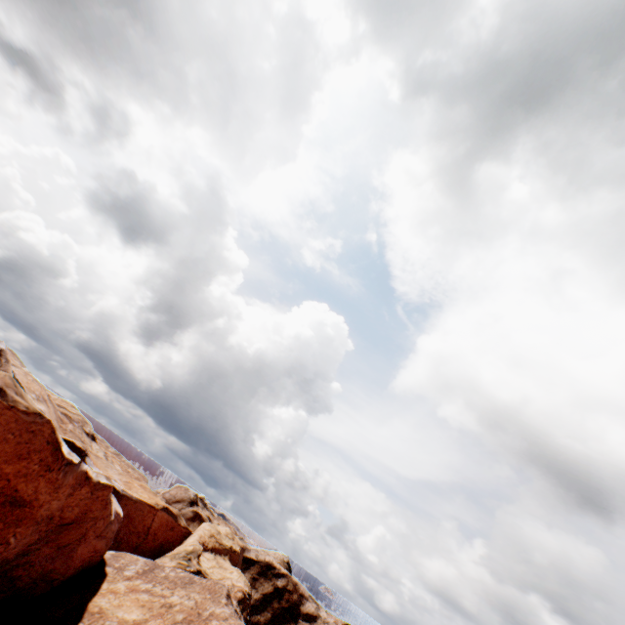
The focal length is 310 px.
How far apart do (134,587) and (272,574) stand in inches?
1154

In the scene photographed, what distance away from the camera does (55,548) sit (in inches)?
690

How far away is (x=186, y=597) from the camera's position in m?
20.0

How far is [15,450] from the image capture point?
37.9 feet

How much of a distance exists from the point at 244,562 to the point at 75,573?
101 ft

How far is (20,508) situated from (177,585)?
43.5 feet

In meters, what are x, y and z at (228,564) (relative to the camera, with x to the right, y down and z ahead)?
(-9.42, 28.15, 34.84)

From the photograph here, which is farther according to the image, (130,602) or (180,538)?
(180,538)

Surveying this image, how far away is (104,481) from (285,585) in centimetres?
3616

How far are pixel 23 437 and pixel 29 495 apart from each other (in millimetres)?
3533

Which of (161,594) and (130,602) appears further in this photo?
(161,594)

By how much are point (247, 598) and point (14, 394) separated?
32.6 metres

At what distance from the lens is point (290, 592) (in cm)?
4084

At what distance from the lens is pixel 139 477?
6134 cm

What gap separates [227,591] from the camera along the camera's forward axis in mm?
21609

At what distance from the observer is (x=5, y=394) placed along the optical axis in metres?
10.9

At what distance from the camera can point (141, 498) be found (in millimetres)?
31938

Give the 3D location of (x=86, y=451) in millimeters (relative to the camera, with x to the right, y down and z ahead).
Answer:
(-21918, 13492, 30297)

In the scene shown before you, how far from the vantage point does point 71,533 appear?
706 inches

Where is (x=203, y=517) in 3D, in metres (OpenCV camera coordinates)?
(-16.68, 31.34, 47.88)

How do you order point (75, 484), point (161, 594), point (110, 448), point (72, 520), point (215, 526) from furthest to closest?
point (110, 448), point (215, 526), point (161, 594), point (72, 520), point (75, 484)

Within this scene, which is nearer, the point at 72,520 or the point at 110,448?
the point at 72,520

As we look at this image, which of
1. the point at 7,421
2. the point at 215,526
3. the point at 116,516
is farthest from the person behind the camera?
the point at 215,526
